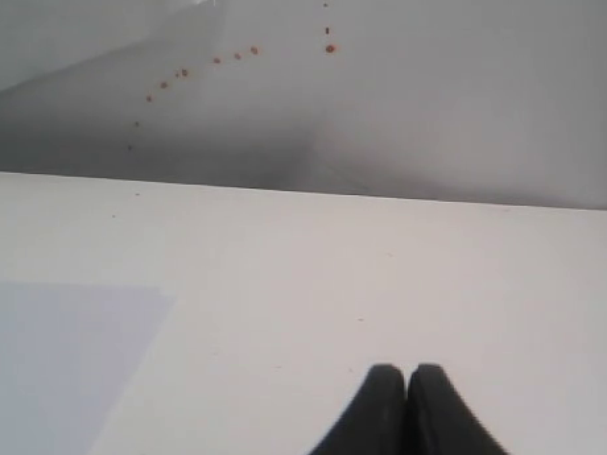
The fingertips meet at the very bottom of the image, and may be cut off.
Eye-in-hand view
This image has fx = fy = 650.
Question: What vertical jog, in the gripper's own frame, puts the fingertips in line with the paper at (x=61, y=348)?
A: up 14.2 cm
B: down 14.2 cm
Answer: B: down 14.2 cm

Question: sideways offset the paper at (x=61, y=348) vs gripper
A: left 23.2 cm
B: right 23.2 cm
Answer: A: left 23.2 cm

